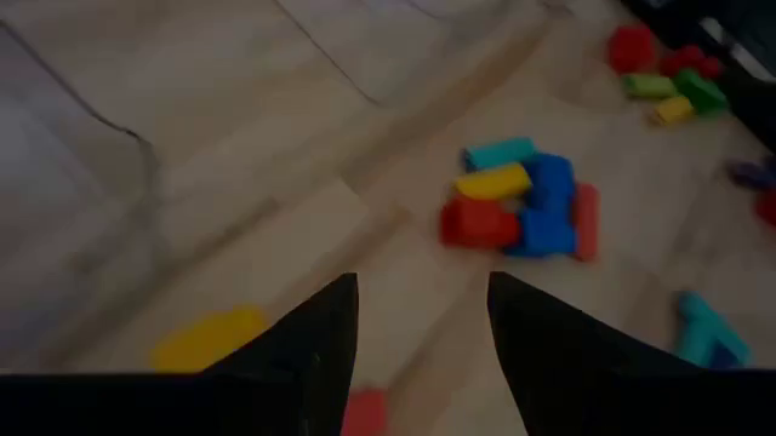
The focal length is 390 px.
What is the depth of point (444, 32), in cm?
40.8
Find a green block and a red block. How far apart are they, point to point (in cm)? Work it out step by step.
Green block: pixel (645, 85), depth ≈ 47.8 cm
Red block: pixel (478, 225), depth ≈ 29.7 cm
Offset across the image ≈ 30.0 cm
Depth offset = 47.8 − 29.7 = 18.1 cm
Straight-line distance = √(offset across the image² + depth offset²) = √(30.0² + 18.1²) = 35.0 cm
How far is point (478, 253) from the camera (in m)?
0.324
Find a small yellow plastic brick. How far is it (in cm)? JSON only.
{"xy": [497, 183], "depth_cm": 33.8}
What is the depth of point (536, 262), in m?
0.343
